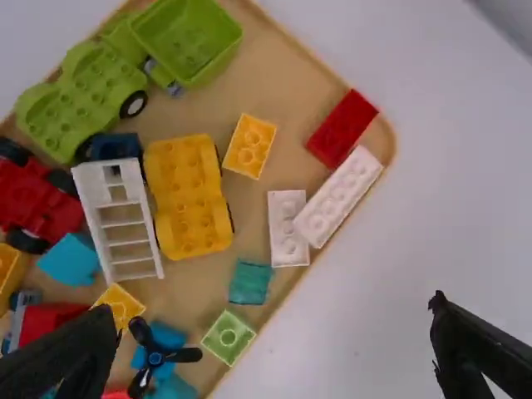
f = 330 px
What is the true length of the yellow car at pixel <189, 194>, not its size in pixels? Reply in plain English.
I make the yellow car at pixel <189, 194> about 3.8 in.
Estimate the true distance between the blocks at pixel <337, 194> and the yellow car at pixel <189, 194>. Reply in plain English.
Around 4.9 in.
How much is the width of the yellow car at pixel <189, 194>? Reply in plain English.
Just about 2.1 in.
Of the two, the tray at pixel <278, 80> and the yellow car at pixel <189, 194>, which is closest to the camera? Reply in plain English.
The nearer one is the yellow car.
